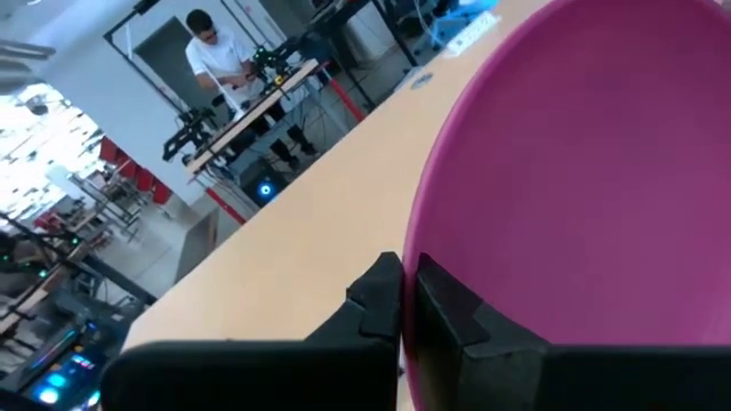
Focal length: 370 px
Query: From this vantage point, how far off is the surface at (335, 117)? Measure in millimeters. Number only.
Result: 3217
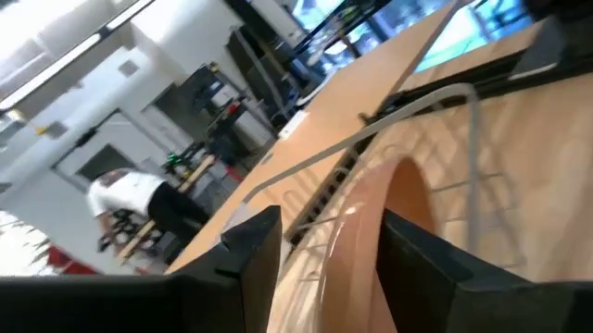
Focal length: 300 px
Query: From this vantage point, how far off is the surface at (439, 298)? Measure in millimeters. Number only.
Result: 62
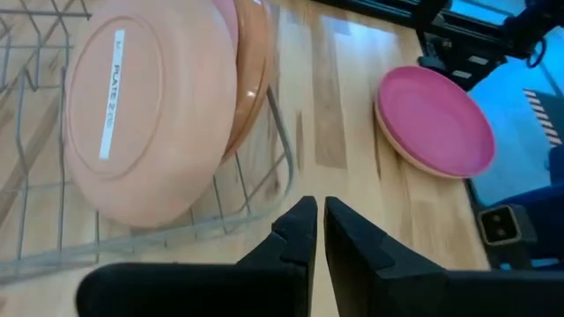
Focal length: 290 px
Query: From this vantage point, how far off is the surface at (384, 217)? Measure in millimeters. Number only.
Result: 351
